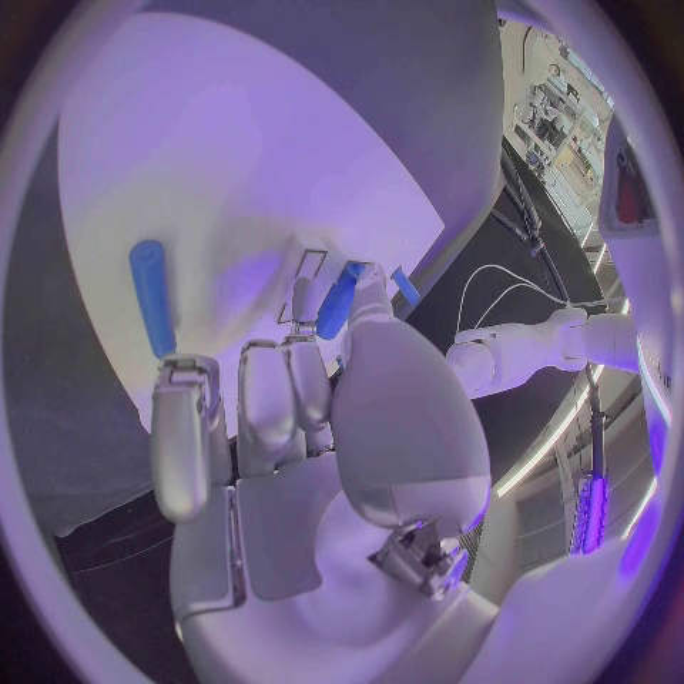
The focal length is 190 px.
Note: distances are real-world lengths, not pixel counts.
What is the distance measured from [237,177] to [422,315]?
72.2cm

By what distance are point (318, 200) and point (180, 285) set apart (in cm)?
8.0

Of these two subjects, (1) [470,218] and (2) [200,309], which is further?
(1) [470,218]

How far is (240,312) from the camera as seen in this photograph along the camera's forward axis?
0.118 m

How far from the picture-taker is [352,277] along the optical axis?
0.438 feet

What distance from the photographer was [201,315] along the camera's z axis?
3.79 inches

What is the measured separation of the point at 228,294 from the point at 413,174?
0.157 m

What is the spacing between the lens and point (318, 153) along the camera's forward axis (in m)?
0.075

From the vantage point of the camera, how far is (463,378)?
0.306 m

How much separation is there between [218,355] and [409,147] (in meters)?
0.187

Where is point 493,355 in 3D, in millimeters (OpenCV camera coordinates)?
(304, 22, 293)

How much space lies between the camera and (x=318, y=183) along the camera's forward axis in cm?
8.7

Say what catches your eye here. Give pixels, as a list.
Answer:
- blue rod (148, 295)

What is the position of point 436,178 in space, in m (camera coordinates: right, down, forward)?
(0.103, -0.132, 0.152)

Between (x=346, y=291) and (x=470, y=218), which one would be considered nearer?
(x=346, y=291)

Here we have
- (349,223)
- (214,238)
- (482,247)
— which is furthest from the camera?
(482,247)

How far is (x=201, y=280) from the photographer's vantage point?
0.081 meters

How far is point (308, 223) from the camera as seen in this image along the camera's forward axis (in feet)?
0.338
